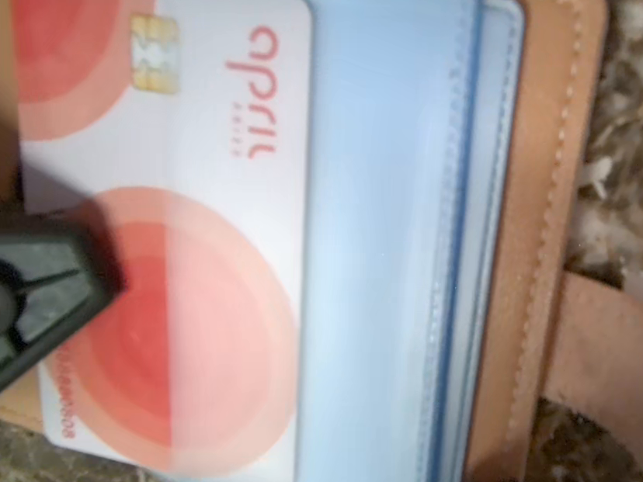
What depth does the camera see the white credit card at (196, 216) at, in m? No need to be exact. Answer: Approx. 0.10 m
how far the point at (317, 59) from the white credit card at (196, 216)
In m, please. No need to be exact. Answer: Approx. 0.03 m
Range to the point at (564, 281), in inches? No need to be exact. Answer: Approx. 3 in
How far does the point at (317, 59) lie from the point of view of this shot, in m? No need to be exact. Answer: Approx. 0.08 m
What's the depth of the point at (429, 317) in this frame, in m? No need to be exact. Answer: Approx. 0.08 m
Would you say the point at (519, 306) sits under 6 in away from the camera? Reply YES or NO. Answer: YES
